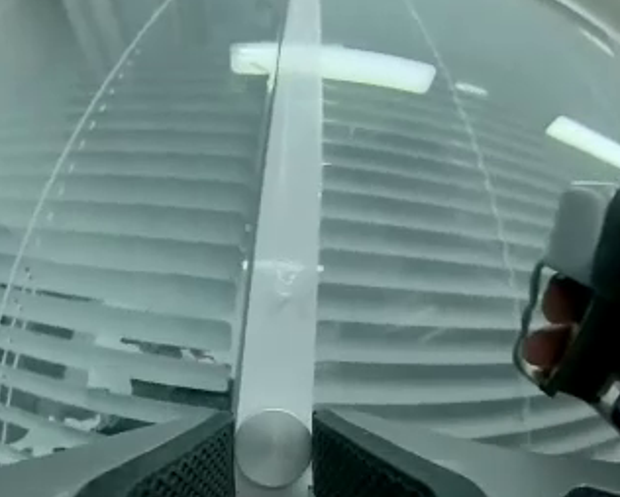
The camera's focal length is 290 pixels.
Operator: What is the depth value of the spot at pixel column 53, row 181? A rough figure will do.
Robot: 18 cm.
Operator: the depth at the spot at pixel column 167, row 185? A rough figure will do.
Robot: 19 cm.
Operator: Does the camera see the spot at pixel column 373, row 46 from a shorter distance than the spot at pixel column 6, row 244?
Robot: No.
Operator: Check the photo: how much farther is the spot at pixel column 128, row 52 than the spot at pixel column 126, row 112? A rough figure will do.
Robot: 5 cm.
